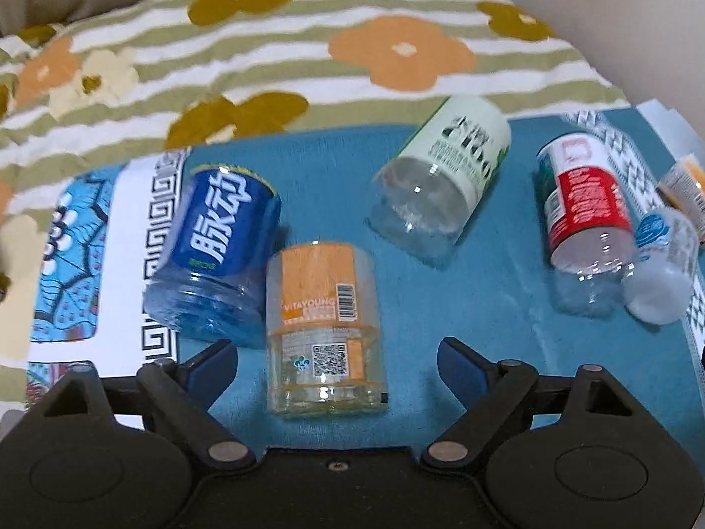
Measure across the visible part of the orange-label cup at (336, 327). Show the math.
Actual span ~ 5.3 cm
Edges: (266, 333), (379, 324)
Span in the image = sqrt((379 - 266)**2 + (333 - 324)**2) = 113 px
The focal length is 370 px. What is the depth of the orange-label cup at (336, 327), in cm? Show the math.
Distance = focal length * actual span / span in the image = 370 * 5.3 / 113 = 17.4 cm
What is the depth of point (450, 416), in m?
0.195
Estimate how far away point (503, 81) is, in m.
0.603
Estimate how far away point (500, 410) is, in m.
0.073
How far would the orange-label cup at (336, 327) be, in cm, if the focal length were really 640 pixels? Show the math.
Distance = focal length * actual span / span in the image = 640 * 5.3 / 113 = 30.0 cm
